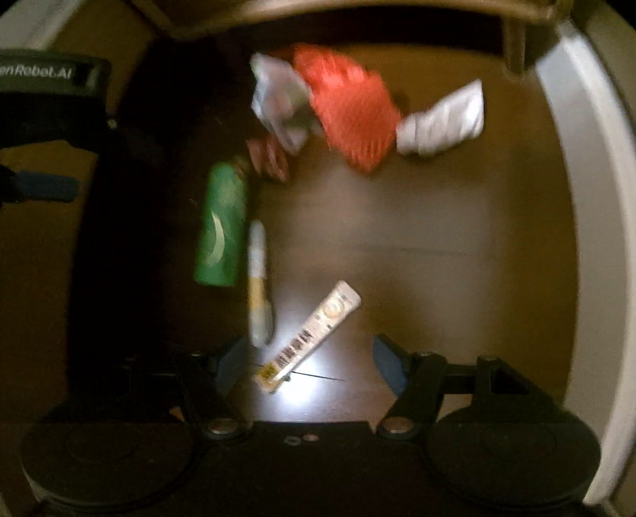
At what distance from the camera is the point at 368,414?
29.4 cm

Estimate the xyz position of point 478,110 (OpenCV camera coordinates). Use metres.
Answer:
(0.210, -0.196, 0.286)

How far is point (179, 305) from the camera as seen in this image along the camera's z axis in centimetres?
37.4

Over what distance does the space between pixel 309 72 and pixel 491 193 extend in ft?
0.86

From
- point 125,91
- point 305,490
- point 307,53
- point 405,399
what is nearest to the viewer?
point 305,490

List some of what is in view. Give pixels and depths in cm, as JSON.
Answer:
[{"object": "marker", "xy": [258, 278], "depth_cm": 32.4}, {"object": "white stick", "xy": [313, 334], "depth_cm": 31.0}]

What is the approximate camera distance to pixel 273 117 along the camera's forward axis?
280 millimetres

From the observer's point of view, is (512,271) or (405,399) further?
(512,271)

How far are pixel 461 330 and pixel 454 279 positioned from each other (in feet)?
0.18

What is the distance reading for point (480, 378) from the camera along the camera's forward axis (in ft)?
0.23

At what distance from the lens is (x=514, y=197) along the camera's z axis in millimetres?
277

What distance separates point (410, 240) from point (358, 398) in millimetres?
183

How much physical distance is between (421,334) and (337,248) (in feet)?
0.43

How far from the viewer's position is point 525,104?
0.28m

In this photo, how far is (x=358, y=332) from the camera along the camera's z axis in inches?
12.20

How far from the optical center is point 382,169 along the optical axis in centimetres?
32.7

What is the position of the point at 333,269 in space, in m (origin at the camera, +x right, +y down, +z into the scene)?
(0.026, 0.001, 0.328)

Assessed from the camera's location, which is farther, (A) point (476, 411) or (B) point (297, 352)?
(B) point (297, 352)
